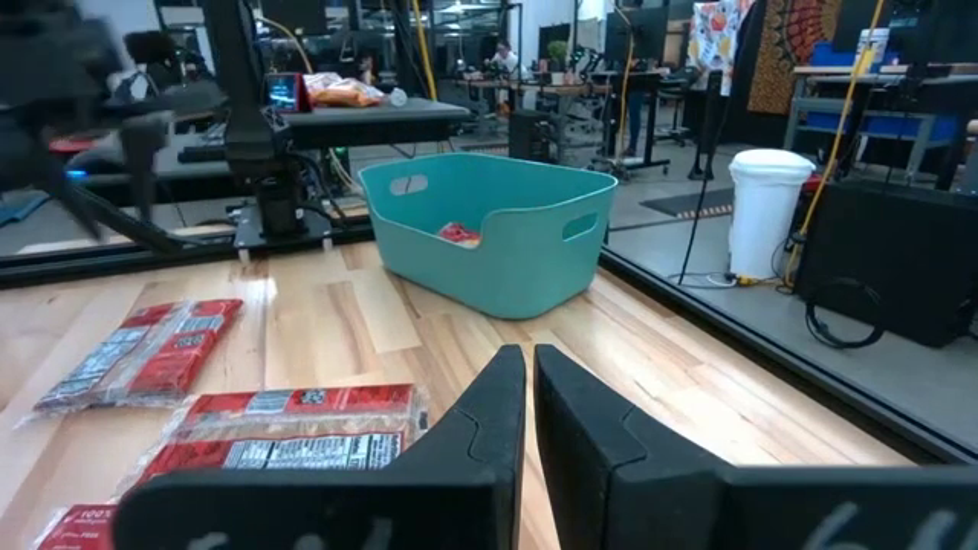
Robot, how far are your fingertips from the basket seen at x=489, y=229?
~34.9 cm.
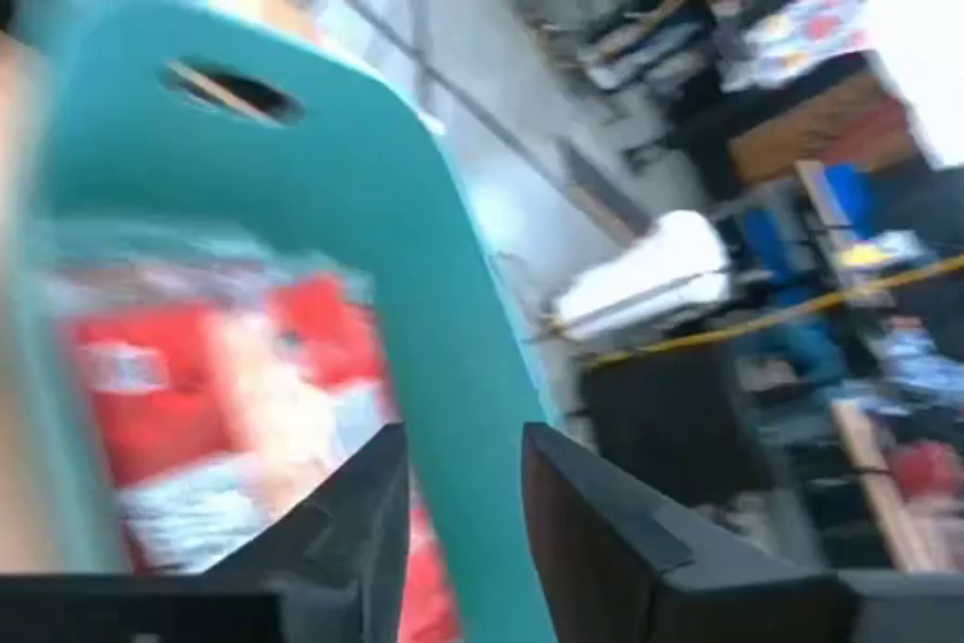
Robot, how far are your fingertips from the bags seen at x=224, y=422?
~11.9 cm.
